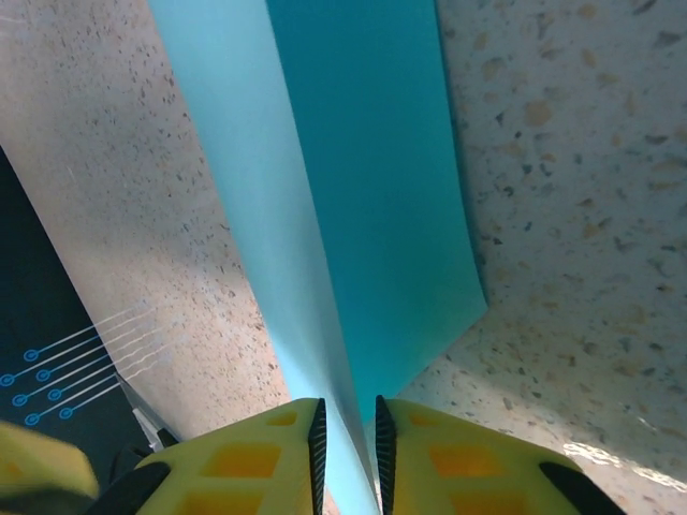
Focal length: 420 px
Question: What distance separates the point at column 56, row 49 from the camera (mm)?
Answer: approx. 222 mm

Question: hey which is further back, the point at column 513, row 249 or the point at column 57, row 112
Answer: the point at column 57, row 112

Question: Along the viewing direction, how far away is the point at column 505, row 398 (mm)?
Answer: approx. 95 mm

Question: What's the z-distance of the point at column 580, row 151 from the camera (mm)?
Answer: approx. 63 mm

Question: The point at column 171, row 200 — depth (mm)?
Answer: approx. 193 mm

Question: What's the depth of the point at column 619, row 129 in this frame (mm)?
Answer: approx. 59 mm

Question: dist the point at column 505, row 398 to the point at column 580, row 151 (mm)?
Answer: approx. 58 mm

